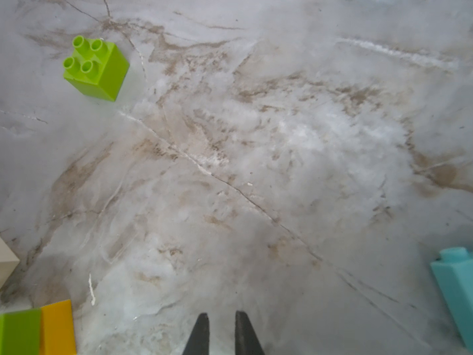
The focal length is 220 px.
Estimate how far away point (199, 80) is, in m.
0.16
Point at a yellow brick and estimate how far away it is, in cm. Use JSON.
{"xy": [58, 350], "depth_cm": 12.9}
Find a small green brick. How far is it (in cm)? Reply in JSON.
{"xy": [96, 68], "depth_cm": 15.2}
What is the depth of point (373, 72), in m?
0.14
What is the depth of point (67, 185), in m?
0.16
